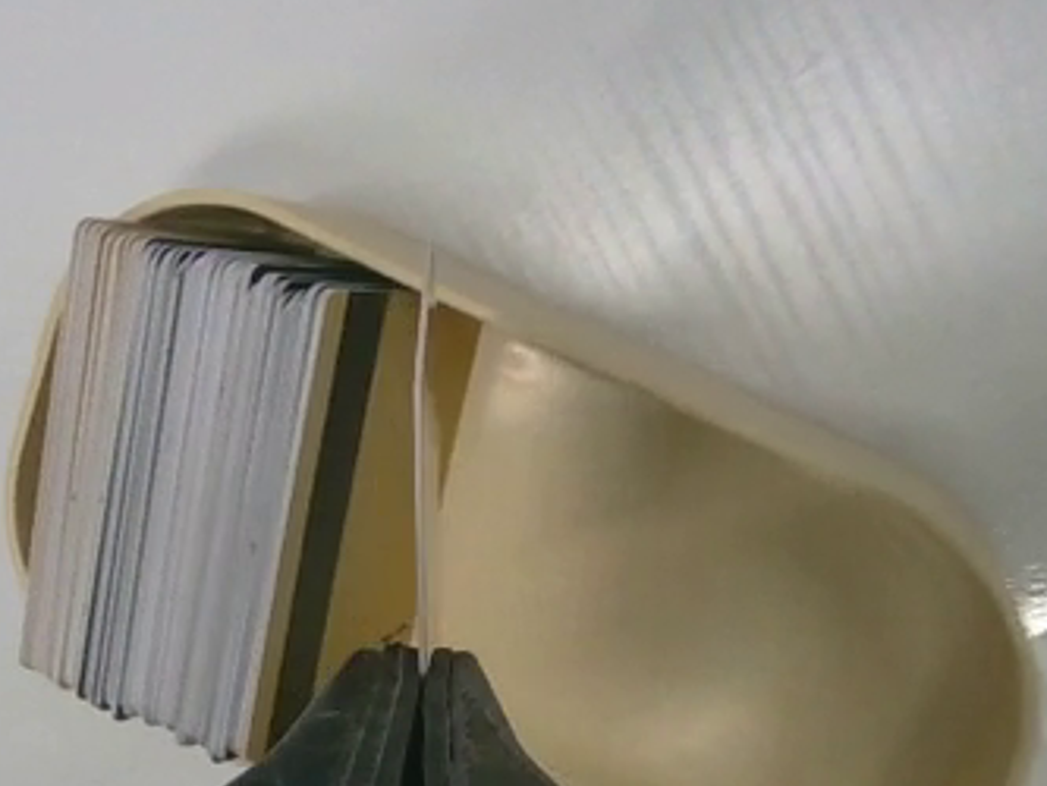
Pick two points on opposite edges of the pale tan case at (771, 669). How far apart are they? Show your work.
Real size ≈ 12.1 cm
Edge pixels: (440, 509), (1012, 785)
Apparent size = √((1012 − 440)² + (785 − 509)²) = 635 px
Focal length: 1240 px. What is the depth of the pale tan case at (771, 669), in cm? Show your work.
Depth = focal length × real size / apparent size = 1240 × 12.1 / 635 = 23.6 cm
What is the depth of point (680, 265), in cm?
23.5
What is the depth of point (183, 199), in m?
0.230
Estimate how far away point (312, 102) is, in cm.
25.6
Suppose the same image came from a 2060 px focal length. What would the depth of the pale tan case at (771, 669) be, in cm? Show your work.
Depth = focal length × real size / apparent size = 2060 × 12.1 / 635 = 39.3 cm
